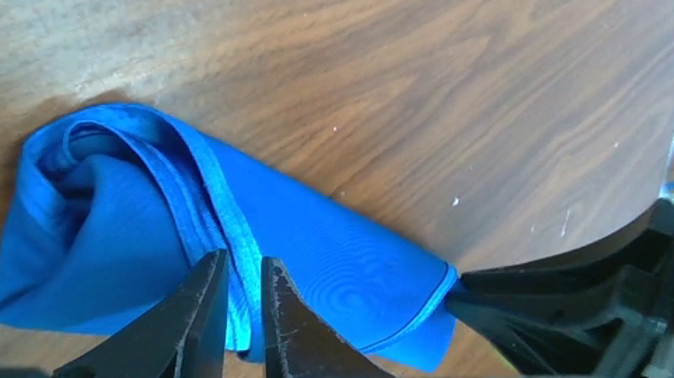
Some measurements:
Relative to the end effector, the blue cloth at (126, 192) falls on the left.
